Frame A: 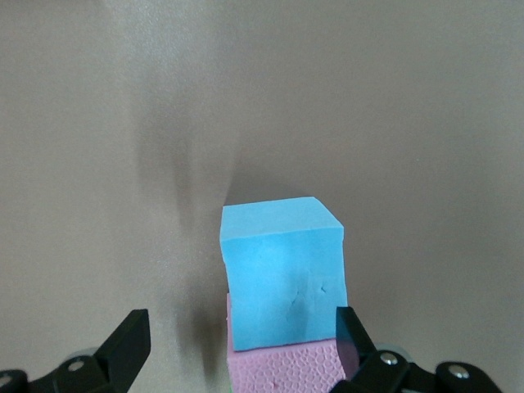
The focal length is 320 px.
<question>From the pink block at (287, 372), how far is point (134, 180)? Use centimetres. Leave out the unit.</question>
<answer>13.5</answer>
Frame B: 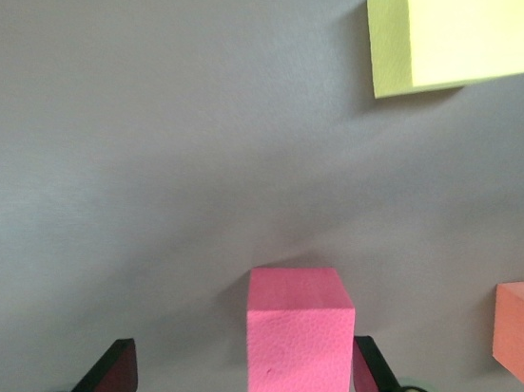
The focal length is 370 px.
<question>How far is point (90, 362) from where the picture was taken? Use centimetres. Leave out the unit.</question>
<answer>27.2</answer>
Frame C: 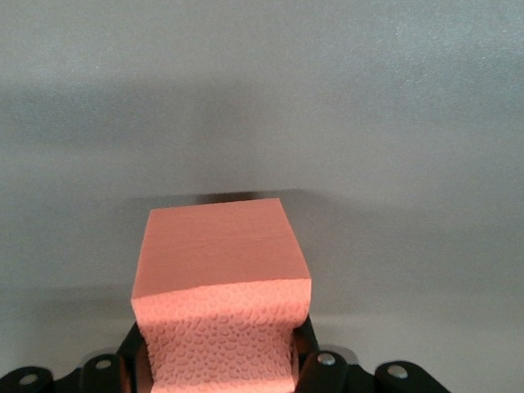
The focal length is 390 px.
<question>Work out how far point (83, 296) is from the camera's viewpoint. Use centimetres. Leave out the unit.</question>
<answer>22.4</answer>
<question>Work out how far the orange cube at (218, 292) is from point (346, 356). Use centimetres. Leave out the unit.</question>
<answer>13.5</answer>
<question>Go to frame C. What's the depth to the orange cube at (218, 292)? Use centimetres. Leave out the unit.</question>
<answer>12.9</answer>
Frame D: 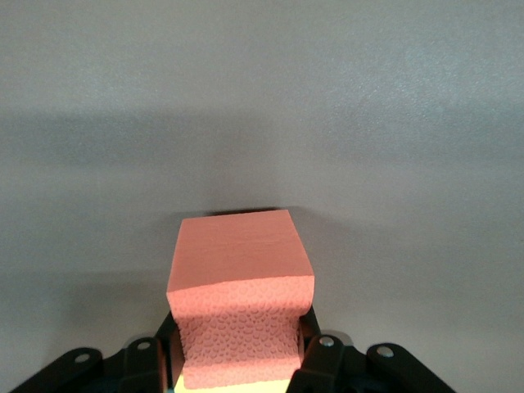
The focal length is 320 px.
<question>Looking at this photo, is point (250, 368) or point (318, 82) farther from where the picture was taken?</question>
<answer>point (318, 82)</answer>
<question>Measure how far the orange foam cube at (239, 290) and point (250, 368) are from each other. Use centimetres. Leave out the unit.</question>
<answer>4.3</answer>
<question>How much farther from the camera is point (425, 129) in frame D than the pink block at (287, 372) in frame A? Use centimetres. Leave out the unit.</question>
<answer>3.2</answer>
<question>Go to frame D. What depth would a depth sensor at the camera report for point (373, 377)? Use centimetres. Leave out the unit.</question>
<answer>10.1</answer>
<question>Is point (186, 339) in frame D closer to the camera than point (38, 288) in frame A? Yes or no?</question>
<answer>yes</answer>
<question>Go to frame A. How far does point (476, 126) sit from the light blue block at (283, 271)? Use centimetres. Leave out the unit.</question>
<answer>15.6</answer>
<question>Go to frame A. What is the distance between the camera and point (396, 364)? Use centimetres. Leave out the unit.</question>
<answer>10.0</answer>
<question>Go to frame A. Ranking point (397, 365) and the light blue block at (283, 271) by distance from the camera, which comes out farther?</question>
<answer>light blue block at (283, 271)</answer>
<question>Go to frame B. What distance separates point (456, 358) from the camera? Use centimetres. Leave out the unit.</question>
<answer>27.3</answer>
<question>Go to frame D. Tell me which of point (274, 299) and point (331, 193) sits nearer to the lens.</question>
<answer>point (274, 299)</answer>
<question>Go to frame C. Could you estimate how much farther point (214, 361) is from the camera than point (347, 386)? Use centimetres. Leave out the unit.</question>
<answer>3.0</answer>
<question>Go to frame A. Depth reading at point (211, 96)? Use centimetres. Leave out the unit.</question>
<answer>18.3</answer>
